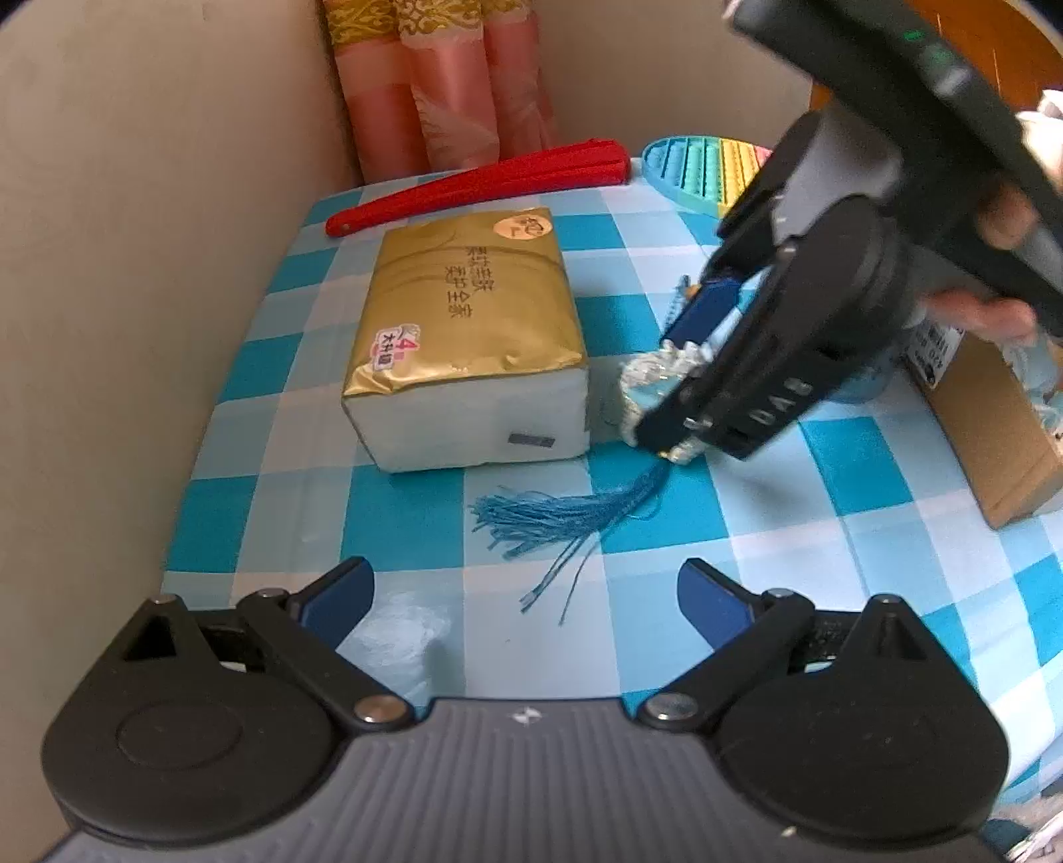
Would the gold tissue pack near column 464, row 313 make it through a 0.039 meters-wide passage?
No.
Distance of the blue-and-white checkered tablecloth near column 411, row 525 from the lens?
0.211 meters.
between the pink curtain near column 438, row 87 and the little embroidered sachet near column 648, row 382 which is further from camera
The pink curtain.
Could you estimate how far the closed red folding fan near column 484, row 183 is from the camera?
0.383 meters.
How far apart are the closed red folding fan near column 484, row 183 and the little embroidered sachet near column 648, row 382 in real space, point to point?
0.279 meters.
